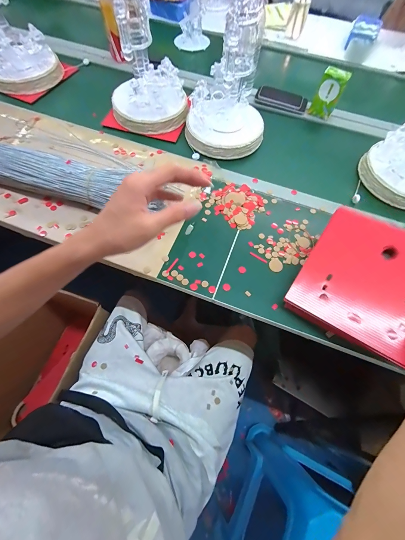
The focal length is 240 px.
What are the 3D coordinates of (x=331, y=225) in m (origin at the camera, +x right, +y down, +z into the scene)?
(0.250, -0.086, 0.456)

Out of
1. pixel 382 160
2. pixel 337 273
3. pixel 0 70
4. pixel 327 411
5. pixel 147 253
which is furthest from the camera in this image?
pixel 327 411

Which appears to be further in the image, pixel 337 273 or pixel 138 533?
pixel 337 273

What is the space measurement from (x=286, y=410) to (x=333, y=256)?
0.823 meters

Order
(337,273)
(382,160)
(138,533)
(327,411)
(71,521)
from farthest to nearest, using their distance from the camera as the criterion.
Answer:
(327,411), (382,160), (337,273), (138,533), (71,521)

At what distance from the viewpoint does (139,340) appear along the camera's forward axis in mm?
626

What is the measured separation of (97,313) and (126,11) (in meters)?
0.719

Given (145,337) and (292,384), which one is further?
(292,384)

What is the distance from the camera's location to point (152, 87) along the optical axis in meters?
0.575

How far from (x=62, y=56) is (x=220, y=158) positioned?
0.694 meters

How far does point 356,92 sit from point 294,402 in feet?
4.217

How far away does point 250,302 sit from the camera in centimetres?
45.2

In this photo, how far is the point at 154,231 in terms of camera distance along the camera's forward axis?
23.4cm

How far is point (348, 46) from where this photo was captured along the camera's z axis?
0.858 metres

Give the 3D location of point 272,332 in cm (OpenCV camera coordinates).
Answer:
(29.6, 26.5, 98.9)

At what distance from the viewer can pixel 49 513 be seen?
0.619 feet

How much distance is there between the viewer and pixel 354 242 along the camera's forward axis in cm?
43.2

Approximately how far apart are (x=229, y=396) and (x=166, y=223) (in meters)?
0.486

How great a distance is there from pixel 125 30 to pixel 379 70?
0.870 m

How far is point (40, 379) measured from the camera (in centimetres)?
100.3

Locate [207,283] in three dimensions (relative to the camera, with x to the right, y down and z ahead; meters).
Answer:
(0.011, 0.026, 0.464)

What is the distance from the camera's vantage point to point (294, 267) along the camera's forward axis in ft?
1.598

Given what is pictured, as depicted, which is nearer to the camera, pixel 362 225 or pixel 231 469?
pixel 362 225
